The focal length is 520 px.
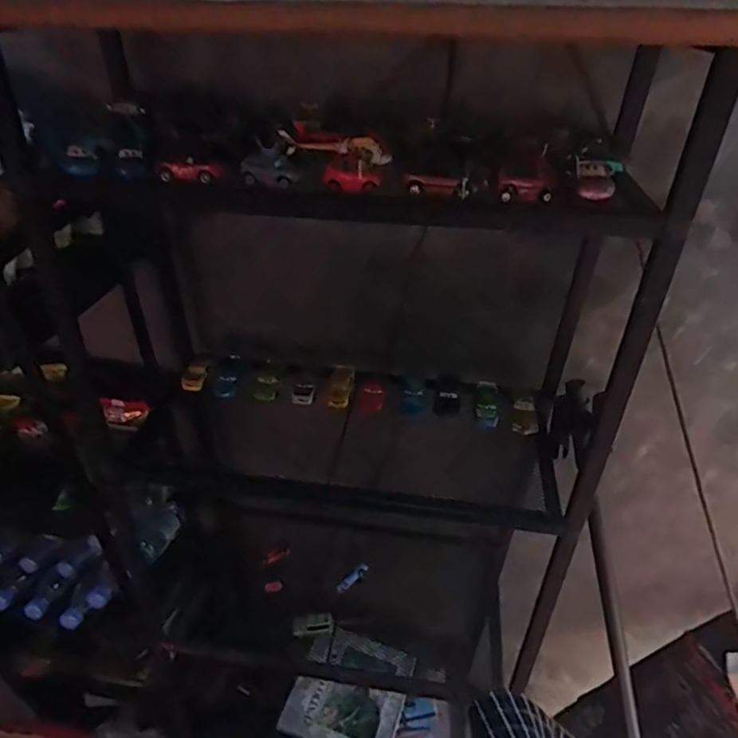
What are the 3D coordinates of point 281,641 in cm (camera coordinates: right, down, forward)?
(-18.3, 57.2, 109.8)

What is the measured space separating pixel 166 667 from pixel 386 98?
1.267 meters

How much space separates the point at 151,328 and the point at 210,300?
4.48 inches

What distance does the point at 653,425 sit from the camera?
2.736ft

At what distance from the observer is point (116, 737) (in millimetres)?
1184

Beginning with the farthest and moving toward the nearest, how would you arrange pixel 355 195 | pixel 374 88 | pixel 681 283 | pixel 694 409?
pixel 694 409
pixel 681 283
pixel 374 88
pixel 355 195

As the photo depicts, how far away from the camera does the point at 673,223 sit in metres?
0.412

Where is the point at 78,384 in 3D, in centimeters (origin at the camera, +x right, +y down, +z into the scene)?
(-50.2, 2.7, 90.2)

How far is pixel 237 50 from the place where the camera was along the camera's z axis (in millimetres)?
556

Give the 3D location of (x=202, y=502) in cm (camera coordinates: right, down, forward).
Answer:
(-34.6, 27.8, 108.7)

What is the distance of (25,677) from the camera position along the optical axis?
1084mm

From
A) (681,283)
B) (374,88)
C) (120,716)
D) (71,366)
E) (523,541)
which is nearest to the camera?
(374,88)

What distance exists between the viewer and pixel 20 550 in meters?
0.889

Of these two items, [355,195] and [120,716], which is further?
[120,716]

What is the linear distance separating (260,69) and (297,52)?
0.155 feet

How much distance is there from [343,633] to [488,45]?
1.166 m

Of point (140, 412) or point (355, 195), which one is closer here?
point (355, 195)

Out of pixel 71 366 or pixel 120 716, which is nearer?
pixel 71 366

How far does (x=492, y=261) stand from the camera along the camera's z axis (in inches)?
27.15

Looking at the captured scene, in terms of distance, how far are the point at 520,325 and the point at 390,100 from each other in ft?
1.187

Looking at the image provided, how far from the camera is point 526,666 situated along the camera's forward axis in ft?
2.389

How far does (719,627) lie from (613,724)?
31.3 centimetres

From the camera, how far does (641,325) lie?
0.460 m
